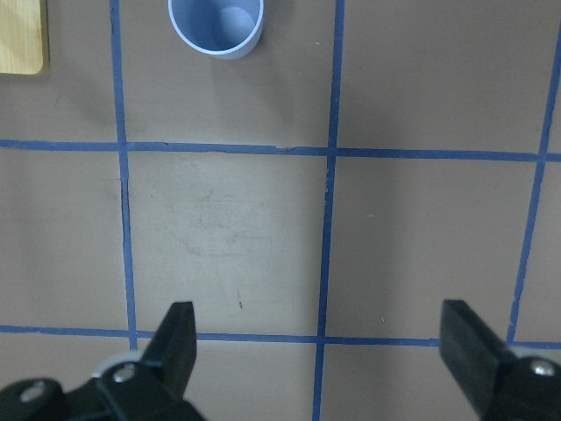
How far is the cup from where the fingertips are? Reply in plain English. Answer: Approximately 371 millimeters.
